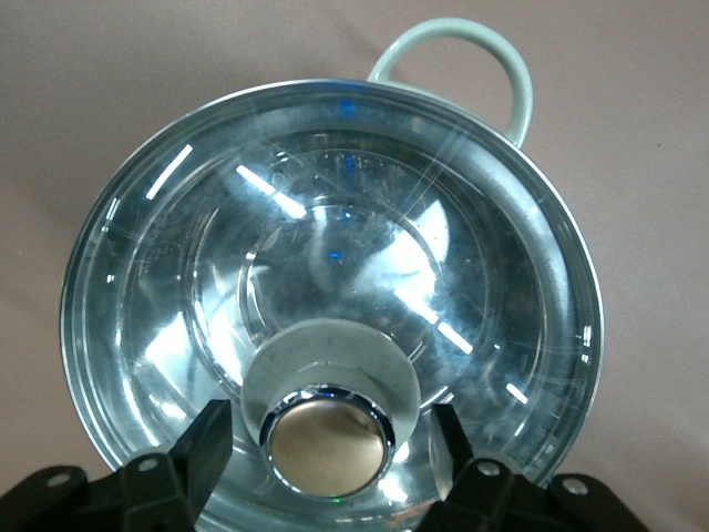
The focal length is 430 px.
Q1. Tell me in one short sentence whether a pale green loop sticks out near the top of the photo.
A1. Yes, a pale green loop sticks out near the top.

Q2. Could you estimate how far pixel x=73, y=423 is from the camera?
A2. 35.2 centimeters

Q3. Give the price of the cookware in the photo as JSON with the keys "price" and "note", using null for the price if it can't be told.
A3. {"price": null, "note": "The price can't be told from the photo."}

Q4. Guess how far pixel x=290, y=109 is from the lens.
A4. 16.7 centimeters

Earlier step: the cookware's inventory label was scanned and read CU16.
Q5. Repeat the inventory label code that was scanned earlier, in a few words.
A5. The code was CU16.

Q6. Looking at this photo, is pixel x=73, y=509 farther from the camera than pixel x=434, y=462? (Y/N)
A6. N

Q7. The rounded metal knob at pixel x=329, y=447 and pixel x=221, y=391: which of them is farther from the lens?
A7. Pixel x=221, y=391

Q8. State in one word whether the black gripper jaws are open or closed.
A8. Open

